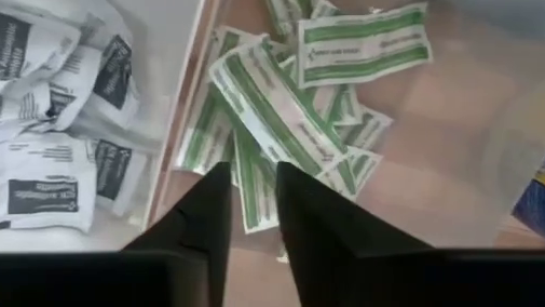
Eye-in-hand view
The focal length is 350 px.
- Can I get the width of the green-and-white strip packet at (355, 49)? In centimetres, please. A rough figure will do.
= 3
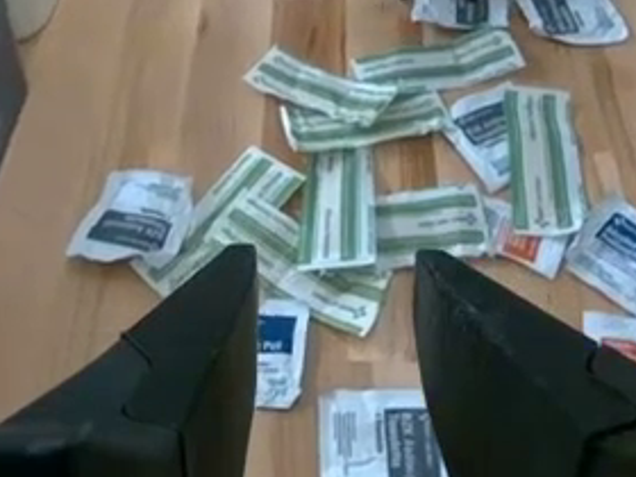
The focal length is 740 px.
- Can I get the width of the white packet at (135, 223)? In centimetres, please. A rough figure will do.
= 5
